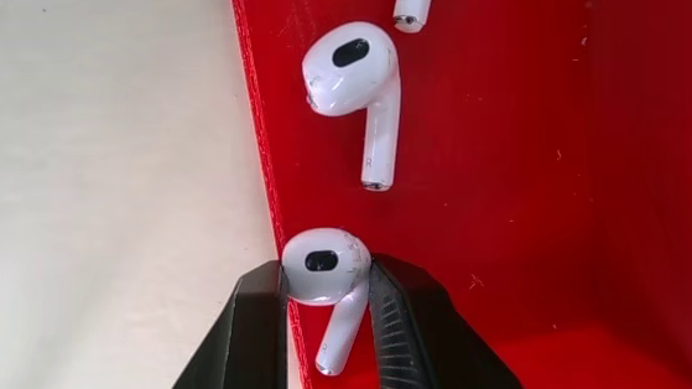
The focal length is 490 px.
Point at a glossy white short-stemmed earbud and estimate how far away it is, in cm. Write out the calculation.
Pixel: (349, 68)
Edge pixels: (317, 112), (399, 102)
Apparent size = √((399 − 317)² + (112 − 102)²) = 83 px
Real size ≈ 1.8 cm
Depth = focal length × real size / apparent size = 490 × 1.8 / 83 = 10.6 cm
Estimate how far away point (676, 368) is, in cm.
11.4
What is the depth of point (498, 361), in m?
0.067
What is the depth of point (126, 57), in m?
0.121
